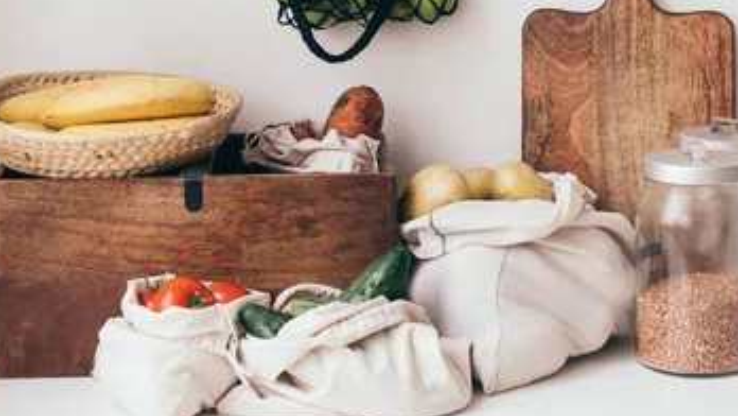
The wooden crate appears at a camera distance of 2.34 m.
From where the picture was taken, the glass jar with metal lid at [694, 264] is about 2.32 m away.
The distance between the camera and the cream cloth produce bag at [353, 368] comes out to 2.18 m.
In this image, the depth of the wicker basket is roughly 2.32 m.
